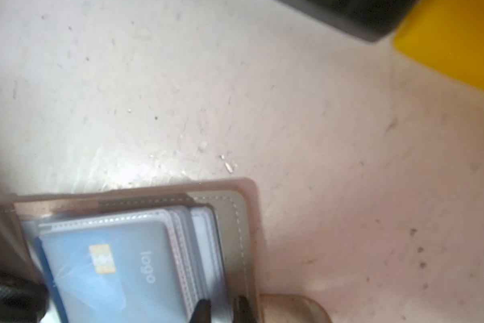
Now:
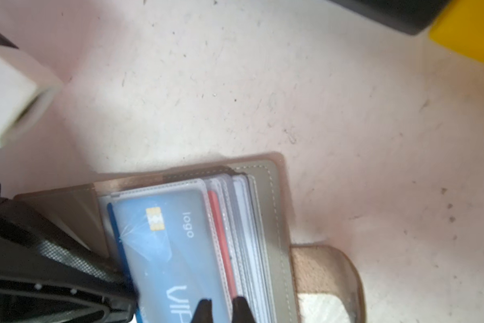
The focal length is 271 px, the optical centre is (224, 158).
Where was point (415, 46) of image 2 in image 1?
[376, 55]
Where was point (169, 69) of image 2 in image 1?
[69, 77]
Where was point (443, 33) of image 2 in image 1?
[413, 42]
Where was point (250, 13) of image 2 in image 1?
[166, 2]
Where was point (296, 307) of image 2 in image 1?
out of view
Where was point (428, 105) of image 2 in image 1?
[396, 127]
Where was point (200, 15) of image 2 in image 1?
[101, 5]
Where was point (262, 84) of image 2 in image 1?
[188, 97]
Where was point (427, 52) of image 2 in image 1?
[394, 58]
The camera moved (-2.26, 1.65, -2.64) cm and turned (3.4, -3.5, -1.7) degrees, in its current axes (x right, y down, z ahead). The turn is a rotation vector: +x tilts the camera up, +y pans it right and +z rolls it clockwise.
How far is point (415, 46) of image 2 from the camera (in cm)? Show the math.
Match in image 1: (376, 55)
Lens distortion: small, but non-square pixels can throw off triangulation
Depth by eye: about 10.2 cm
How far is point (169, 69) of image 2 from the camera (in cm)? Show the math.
Match in image 1: (69, 77)
Lens distortion: small, but non-square pixels can throw off triangulation
Depth by eye: about 12.8 cm
